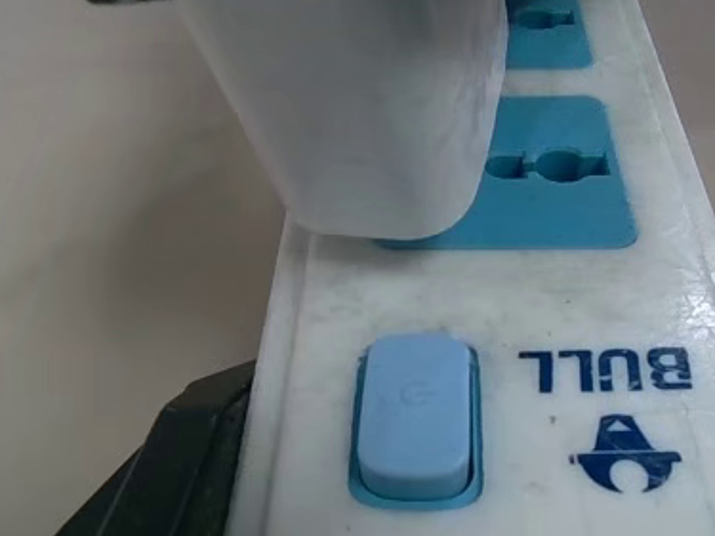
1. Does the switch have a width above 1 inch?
no
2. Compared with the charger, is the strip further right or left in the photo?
right
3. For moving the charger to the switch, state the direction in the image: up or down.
down
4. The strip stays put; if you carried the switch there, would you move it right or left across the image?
right
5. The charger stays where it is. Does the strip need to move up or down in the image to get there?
up
